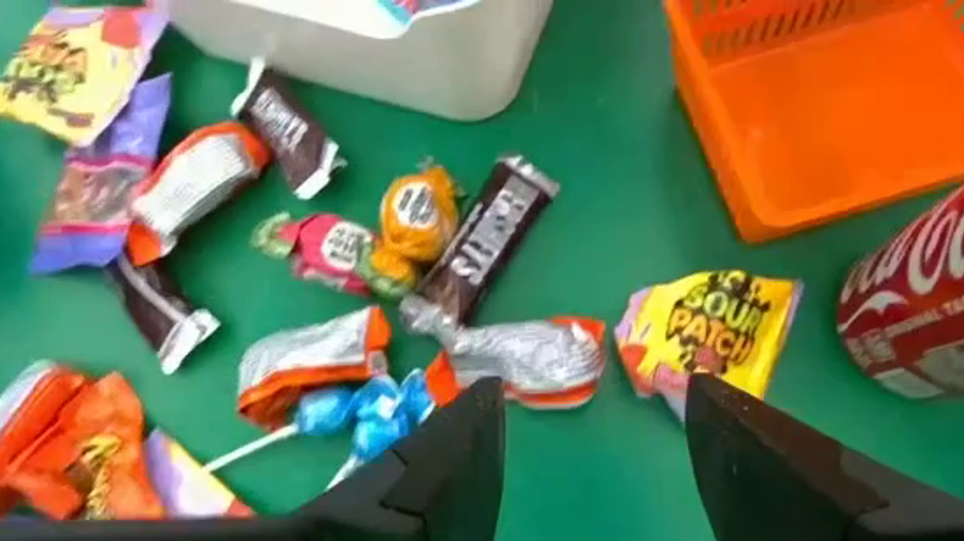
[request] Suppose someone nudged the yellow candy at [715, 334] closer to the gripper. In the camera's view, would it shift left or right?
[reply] left
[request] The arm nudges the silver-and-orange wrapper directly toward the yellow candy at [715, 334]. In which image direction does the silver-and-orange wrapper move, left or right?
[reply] right
